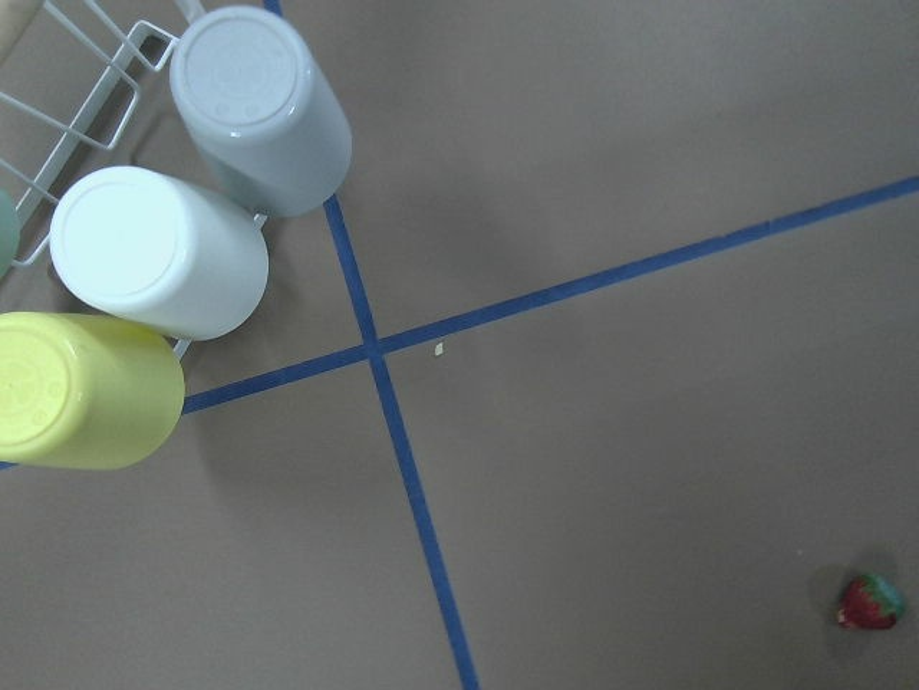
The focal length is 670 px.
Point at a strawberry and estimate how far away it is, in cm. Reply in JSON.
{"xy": [872, 604], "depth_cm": 38.2}
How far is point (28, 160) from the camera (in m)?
0.408
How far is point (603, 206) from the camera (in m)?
0.424
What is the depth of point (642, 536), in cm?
40.5
